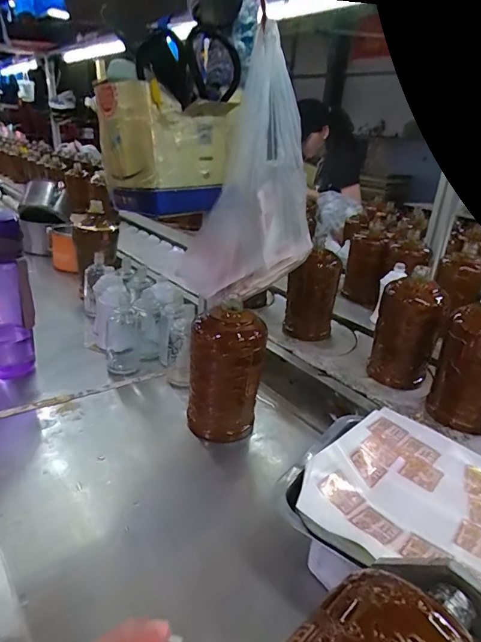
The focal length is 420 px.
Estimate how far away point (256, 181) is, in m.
0.48
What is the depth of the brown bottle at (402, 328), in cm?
64.5
